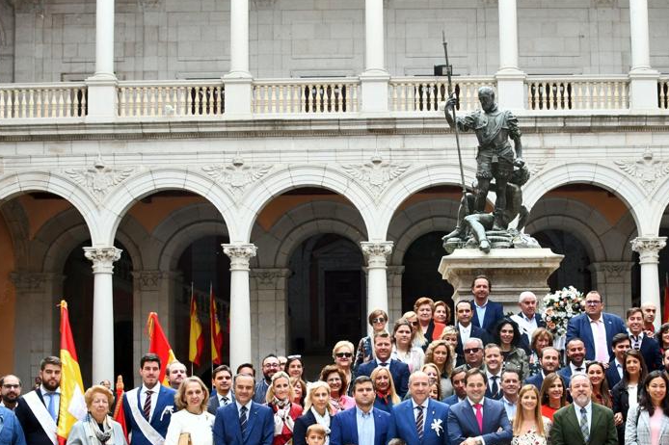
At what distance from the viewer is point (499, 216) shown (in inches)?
499

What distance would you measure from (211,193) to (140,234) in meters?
4.67

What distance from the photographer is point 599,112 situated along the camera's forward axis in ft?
74.3

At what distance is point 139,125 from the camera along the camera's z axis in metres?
23.6

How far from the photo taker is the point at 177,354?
28.5 meters

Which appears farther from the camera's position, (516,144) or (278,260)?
(278,260)

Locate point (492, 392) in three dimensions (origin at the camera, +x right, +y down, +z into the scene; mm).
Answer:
(1268, 1372, 8671)

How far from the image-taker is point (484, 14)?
1078 inches

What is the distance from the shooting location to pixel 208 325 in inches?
1202

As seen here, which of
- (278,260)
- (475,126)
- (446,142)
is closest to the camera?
(475,126)

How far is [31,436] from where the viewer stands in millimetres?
8324

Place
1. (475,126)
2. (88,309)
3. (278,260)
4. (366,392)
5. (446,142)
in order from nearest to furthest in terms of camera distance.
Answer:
(366,392)
(475,126)
(446,142)
(278,260)
(88,309)

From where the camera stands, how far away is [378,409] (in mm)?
8072

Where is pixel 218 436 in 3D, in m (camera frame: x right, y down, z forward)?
(-0.87, 1.62, 8.25)

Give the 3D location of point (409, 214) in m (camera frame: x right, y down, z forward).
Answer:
(1.85, -0.20, 27.07)

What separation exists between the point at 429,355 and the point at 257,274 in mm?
17992

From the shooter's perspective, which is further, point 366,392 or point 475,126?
point 475,126

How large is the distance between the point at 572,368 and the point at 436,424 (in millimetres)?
1706

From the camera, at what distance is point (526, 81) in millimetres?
23435

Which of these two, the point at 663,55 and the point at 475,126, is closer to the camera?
the point at 475,126

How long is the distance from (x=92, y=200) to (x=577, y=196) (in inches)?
453

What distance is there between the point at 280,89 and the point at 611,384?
16051 millimetres

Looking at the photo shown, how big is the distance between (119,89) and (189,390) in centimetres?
1699
